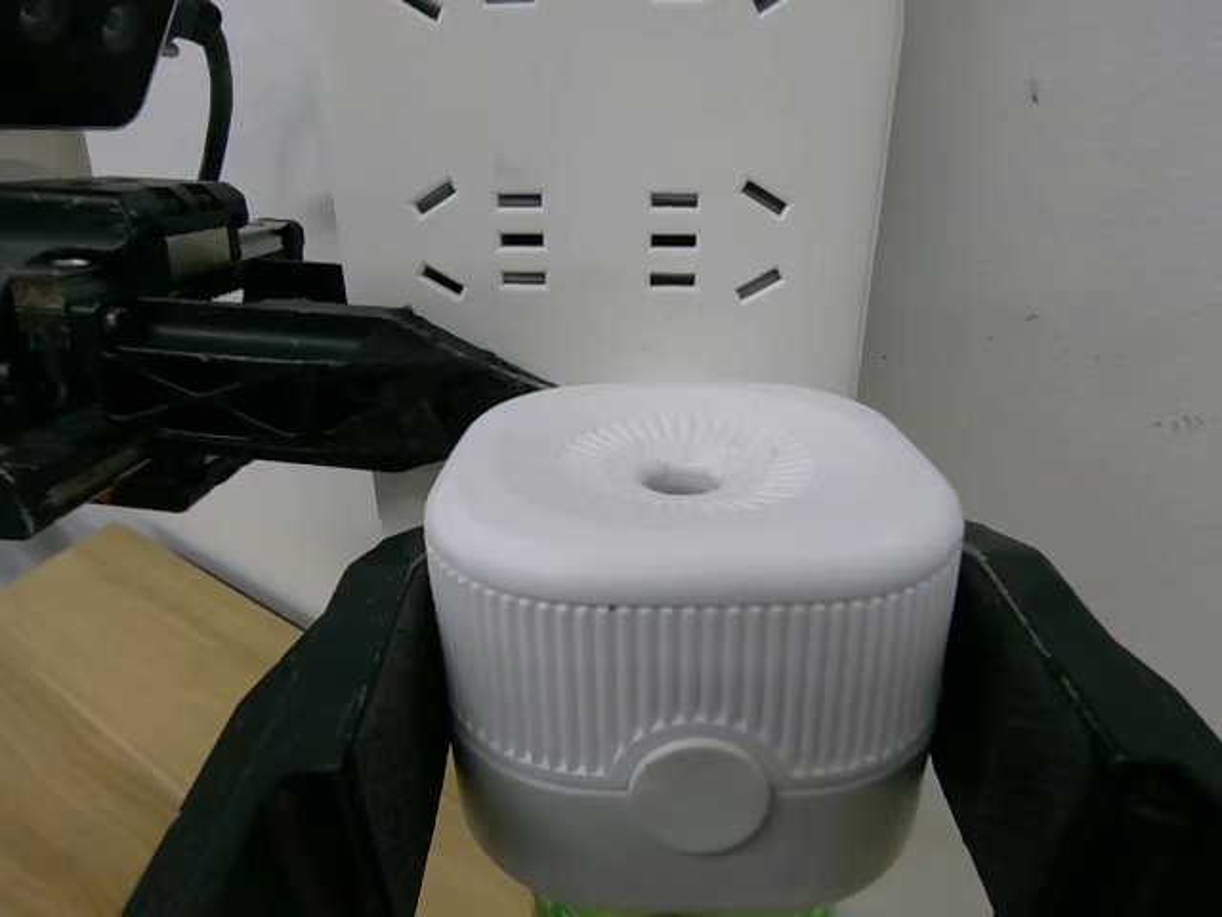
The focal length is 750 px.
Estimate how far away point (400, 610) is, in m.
0.072
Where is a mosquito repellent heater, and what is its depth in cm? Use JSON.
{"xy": [690, 554], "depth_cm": 6.4}
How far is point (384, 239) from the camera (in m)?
0.121
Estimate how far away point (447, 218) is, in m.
0.119
